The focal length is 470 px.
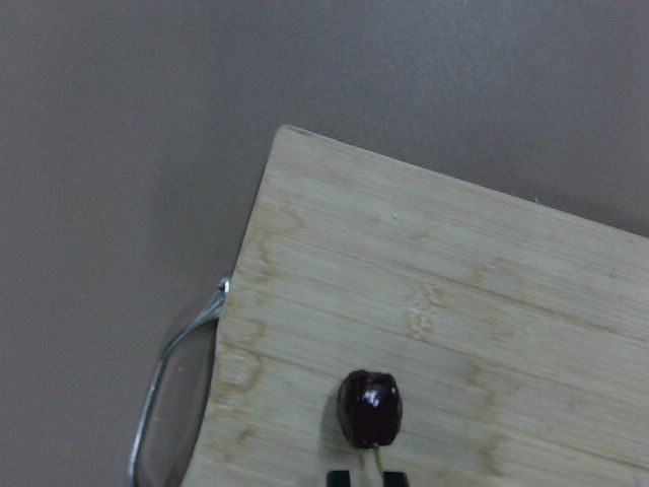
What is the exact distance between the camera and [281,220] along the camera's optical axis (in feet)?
0.582

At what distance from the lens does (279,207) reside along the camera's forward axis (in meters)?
0.178

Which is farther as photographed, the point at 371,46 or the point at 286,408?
the point at 371,46

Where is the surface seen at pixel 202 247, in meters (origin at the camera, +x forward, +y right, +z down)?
(0.191, -0.050, 0.002)

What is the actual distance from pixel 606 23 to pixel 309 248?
0.161 meters

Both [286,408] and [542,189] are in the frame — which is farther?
[542,189]

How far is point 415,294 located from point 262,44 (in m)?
0.120

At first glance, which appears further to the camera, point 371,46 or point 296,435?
point 371,46

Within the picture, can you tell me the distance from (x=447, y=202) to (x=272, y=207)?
6.7 cm

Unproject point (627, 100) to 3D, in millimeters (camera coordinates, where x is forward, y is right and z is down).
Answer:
(201, 129, -61)

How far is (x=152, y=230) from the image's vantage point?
191mm

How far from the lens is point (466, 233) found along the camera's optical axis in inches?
7.09

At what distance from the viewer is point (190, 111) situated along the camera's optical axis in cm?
19.3

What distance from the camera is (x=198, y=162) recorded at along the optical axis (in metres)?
0.192

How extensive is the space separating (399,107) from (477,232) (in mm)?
62

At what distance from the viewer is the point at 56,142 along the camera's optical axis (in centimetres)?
19.0

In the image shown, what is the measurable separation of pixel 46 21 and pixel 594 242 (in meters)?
0.237

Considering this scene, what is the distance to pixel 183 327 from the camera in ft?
0.624

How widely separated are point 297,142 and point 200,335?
8.6 centimetres

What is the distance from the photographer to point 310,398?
0.176 m

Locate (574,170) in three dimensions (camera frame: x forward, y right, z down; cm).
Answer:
(19.9, 10.5, -3.0)
